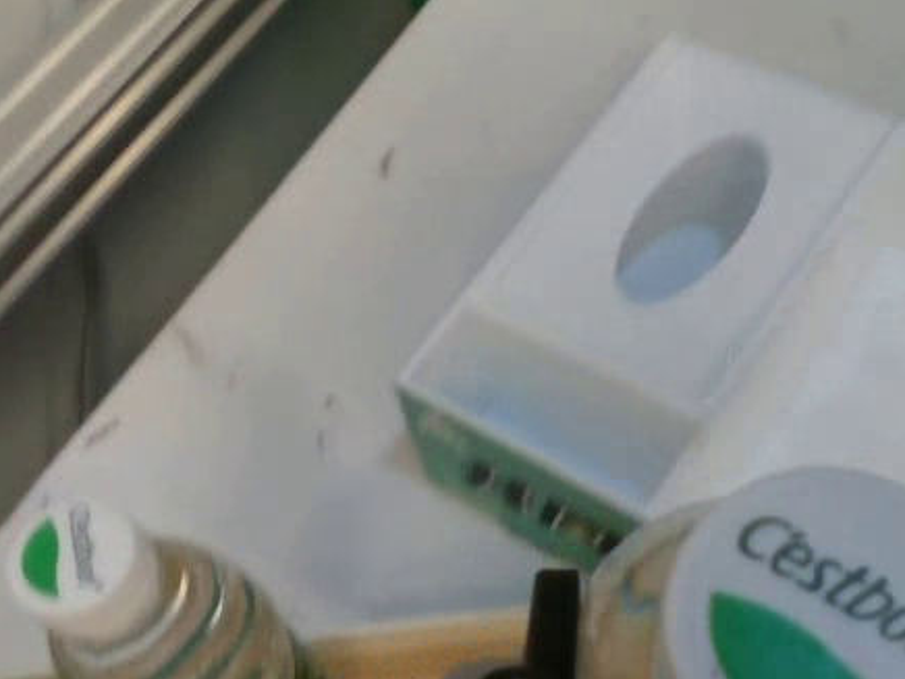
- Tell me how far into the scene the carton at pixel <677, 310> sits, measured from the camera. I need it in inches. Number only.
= 17.9
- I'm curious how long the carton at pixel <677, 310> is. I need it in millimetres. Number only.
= 209
